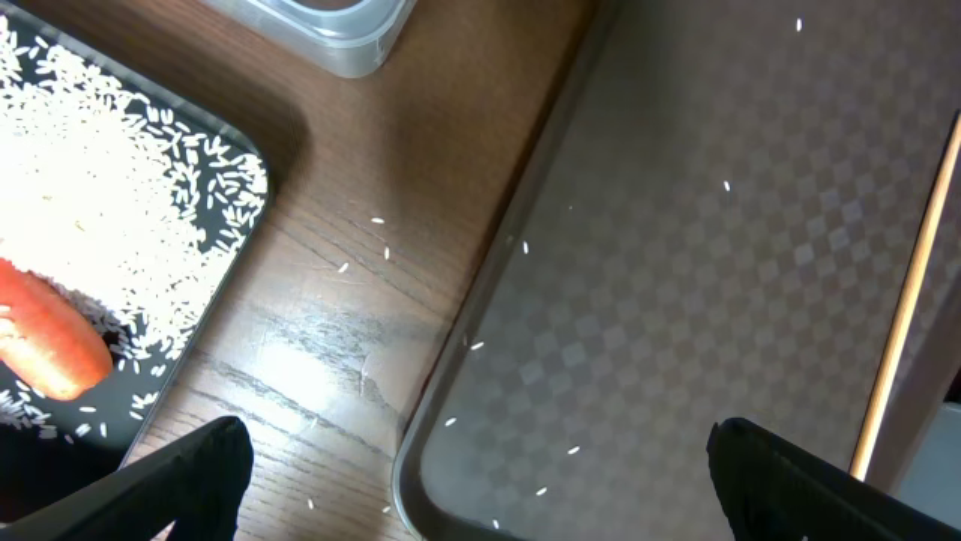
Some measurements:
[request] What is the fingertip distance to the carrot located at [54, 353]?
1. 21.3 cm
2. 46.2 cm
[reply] 1.
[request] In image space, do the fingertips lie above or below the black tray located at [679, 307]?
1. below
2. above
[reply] 1.
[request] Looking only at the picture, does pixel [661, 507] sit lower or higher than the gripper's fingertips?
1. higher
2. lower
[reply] 2.
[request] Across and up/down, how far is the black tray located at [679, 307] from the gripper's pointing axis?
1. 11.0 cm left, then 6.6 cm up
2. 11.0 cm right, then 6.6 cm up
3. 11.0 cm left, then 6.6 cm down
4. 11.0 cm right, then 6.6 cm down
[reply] 4.
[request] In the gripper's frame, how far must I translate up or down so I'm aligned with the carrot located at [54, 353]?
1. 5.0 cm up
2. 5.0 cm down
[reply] 2.
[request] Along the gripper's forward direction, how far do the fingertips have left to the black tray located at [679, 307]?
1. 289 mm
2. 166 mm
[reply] 2.
